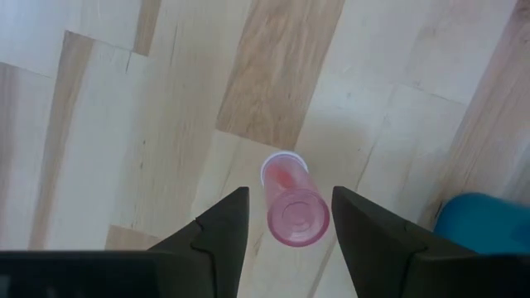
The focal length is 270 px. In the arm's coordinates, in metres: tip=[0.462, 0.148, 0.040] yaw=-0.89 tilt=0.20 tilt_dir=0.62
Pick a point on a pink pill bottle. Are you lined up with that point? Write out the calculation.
Pink pill bottle: at (295, 210)
Where the gripper would land: (293, 196)
Gap right in the image ≈ -0.002 m
Gap up in the image ≈ 0.001 m
Image right, in the arm's axes = (cos(yaw), sin(yaw)) = (cos(-0.89), sin(-0.89)) = (0.629, -0.777)
Image up, in the arm's axes = (-sin(yaw), cos(yaw)) = (0.777, 0.629)
Move = gap right × image right + gap up × image up = -0.002 × (0.629, -0.777) + 0.001 × (0.777, 0.629) = (0.000, 0.002) m
Target = tip + move = (0.462, 0.148) + (0.000, 0.002) = (0.462, 0.150) m
Length of the move = √(0.000² + 0.002²) = 0.002 m
Lined up (within 0.02 m)? 0.002 < 0.02, so yes
